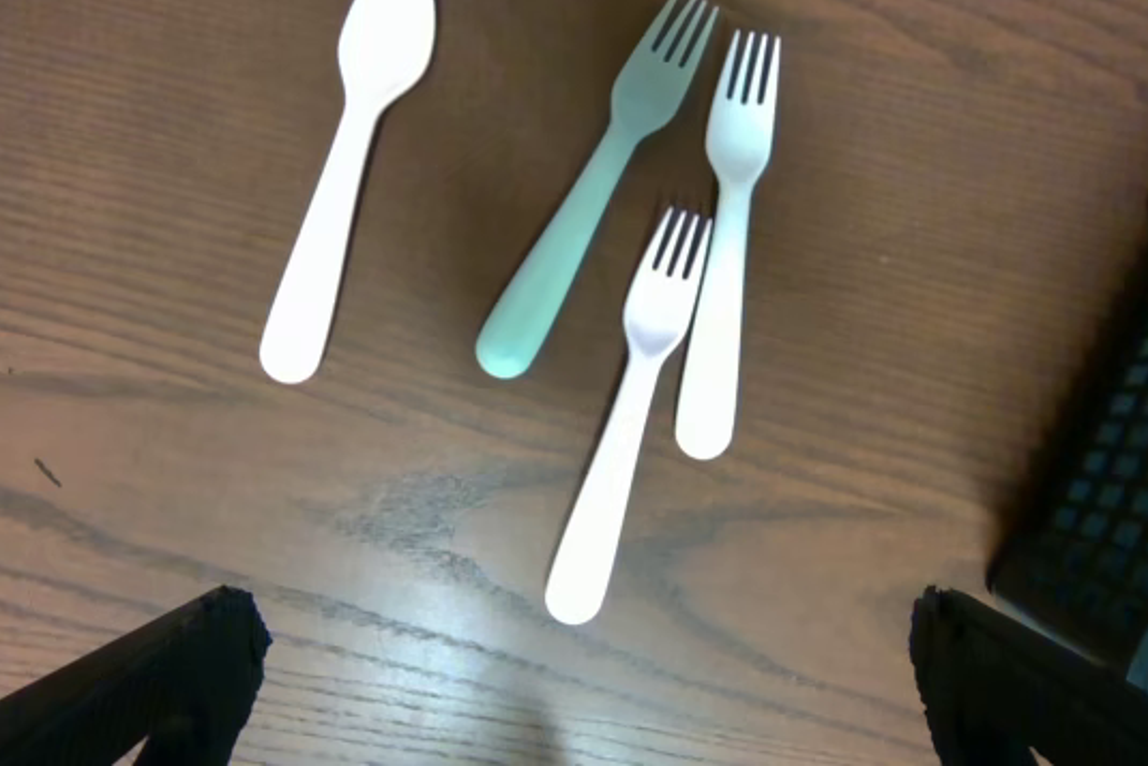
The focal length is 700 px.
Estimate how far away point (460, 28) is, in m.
0.265
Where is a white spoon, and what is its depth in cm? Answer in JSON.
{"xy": [376, 26], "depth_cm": 25.7}
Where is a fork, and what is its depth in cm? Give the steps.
Location: (657, 312)
Edge pixels: (569, 622), (686, 213)
Size in the image = √((686 − 569)² + (622 − 213)²) = 425 px
True size ≈ 16.3 cm
Depth = focal length × true size / size in the image = 700 × 16.3 / 425 = 26.8 cm
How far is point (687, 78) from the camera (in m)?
0.266
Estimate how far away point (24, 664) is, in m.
0.256
